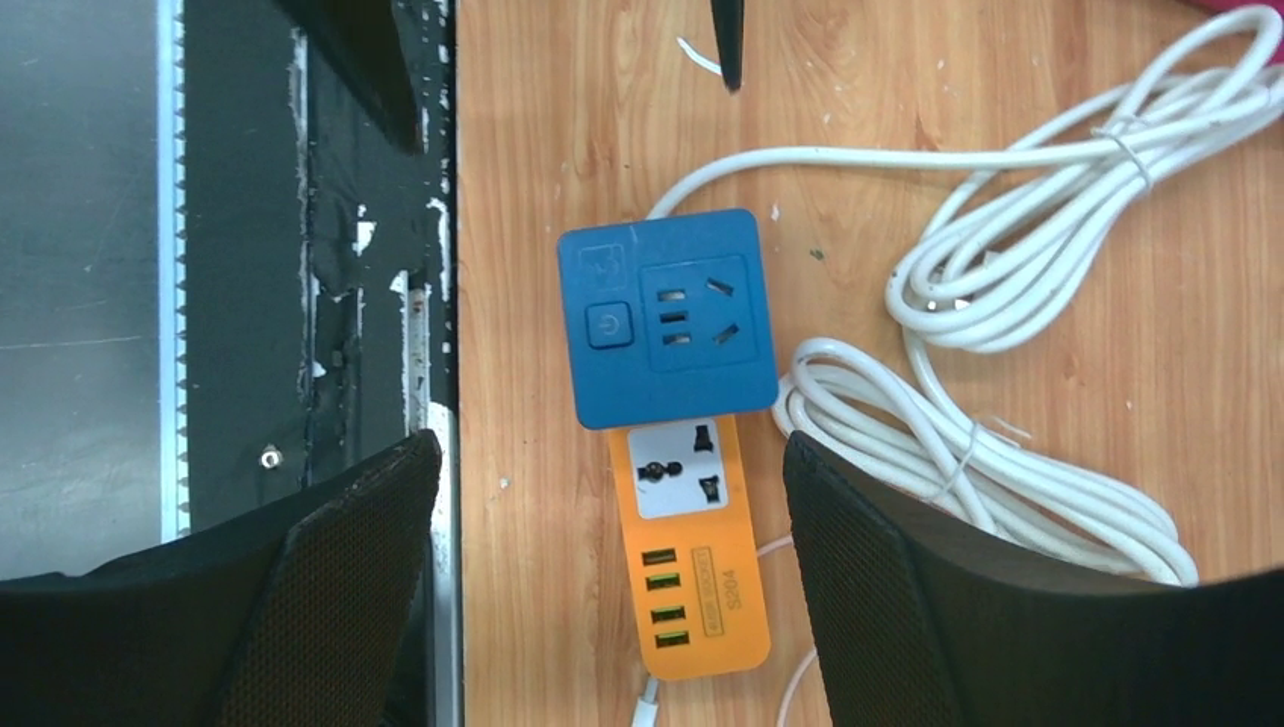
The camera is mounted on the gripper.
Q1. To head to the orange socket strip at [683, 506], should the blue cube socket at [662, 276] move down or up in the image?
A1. down

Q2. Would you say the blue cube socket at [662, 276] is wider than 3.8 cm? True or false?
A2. true

